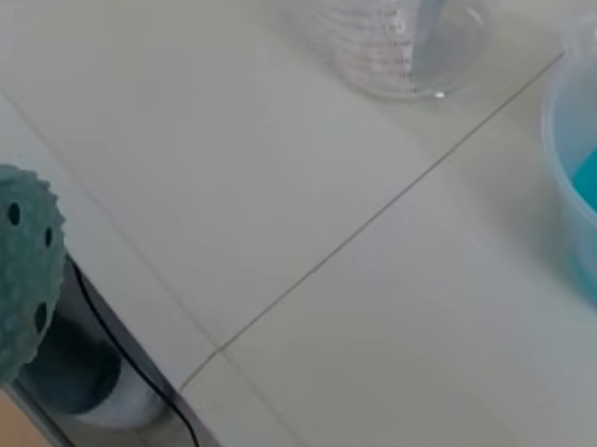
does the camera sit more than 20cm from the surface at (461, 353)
yes
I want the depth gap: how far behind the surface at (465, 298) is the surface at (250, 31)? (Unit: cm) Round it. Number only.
10
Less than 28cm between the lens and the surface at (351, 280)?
no
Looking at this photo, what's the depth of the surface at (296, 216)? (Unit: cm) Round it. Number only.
38
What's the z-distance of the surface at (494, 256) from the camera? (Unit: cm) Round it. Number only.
34
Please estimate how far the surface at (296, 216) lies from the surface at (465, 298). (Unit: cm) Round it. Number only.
8
